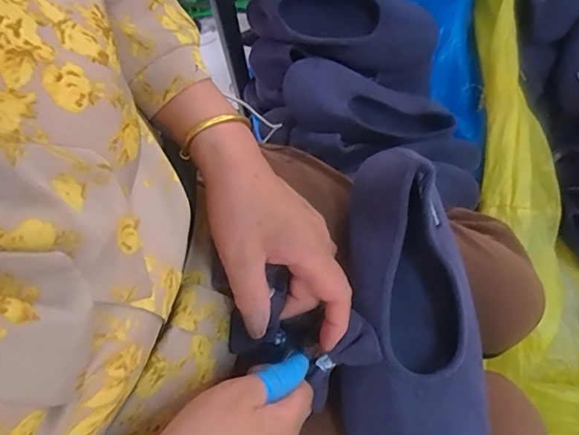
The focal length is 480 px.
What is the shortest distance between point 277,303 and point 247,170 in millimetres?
93

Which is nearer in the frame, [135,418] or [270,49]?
[135,418]

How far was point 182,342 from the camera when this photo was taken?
12.56 inches

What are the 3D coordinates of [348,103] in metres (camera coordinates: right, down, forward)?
(0.080, -0.152, 0.633)

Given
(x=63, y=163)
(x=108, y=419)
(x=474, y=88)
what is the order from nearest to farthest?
(x=63, y=163)
(x=108, y=419)
(x=474, y=88)

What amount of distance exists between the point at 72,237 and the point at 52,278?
0.060 ft

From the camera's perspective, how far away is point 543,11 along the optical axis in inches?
33.28

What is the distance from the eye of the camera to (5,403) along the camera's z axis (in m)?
0.198

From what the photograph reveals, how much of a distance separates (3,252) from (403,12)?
595mm

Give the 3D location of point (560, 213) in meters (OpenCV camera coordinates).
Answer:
(0.485, -0.007, 0.816)

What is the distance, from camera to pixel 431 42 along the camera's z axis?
0.653 meters

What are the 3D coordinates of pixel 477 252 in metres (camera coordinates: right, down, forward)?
(0.165, 0.031, 0.408)

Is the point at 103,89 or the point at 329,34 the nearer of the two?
the point at 103,89

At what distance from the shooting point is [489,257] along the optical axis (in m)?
0.405

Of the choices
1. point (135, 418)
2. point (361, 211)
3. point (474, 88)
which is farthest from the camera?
point (474, 88)

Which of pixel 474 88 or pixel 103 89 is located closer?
pixel 103 89

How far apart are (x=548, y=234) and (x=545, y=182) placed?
10.5 centimetres

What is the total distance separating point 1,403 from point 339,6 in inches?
23.45

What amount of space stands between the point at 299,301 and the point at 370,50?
0.439 m

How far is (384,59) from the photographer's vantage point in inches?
26.14

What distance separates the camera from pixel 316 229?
0.321 metres

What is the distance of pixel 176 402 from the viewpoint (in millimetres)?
322

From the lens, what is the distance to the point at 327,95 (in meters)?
0.624
